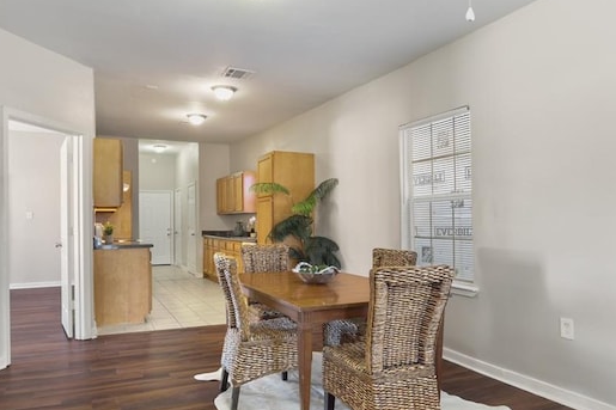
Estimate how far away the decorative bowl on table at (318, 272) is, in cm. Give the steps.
Edges: (292, 270), (336, 275)
True size ≈ 28.9 cm
Size in pixels = √((336 - 292)² + (275 - 270)²) = 44 px
Focal length ≈ 440 px
Depth = focal length × true size / size in pixels = 440 × 28.9 / 44 = 289.0 cm
